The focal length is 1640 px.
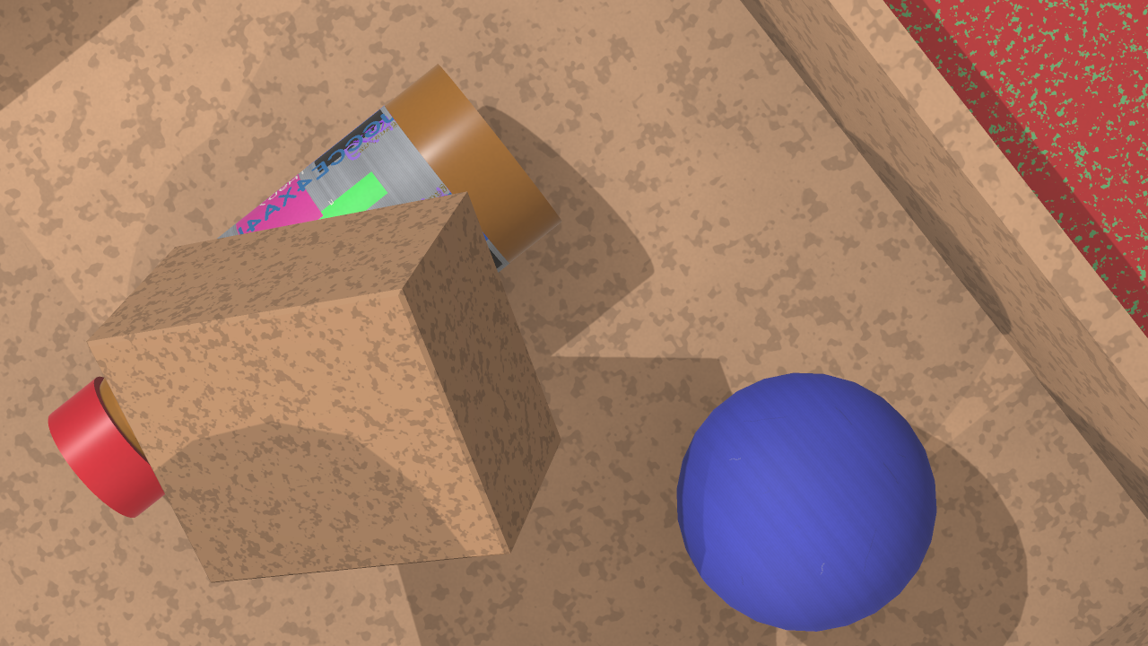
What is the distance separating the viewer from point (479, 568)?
39.2 centimetres

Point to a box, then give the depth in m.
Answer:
(334,393), 0.296 m

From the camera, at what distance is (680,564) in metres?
0.392

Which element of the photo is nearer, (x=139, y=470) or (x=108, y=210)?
(x=139, y=470)

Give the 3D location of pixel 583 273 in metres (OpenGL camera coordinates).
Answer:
(0.002, 0.012, -0.390)

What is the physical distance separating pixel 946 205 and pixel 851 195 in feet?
0.142

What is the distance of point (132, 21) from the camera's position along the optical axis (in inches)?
15.32

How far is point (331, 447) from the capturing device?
11.91 inches

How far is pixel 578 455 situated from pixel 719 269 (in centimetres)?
5.6

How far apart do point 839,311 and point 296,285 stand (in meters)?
0.147

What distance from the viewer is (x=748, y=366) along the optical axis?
0.391m

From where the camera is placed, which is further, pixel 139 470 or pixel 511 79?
pixel 511 79

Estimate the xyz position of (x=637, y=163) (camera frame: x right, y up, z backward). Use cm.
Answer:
(1.5, 3.8, -39.0)

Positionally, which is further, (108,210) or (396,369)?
(108,210)

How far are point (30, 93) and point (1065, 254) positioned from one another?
0.783 feet

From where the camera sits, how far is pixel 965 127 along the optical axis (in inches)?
12.51

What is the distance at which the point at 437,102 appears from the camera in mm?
349

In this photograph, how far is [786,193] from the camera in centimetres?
39.0
